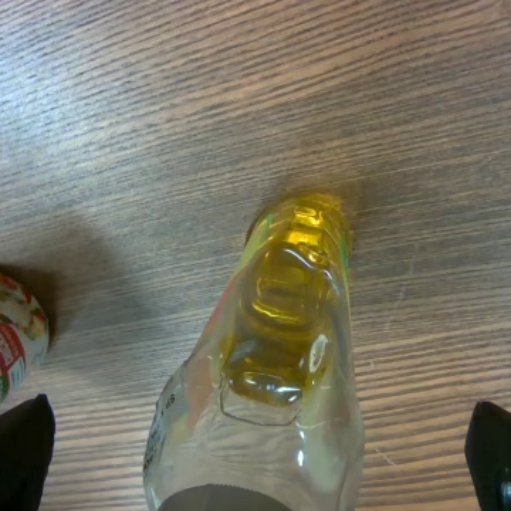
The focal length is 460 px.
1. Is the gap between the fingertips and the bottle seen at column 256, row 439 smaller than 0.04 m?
Yep
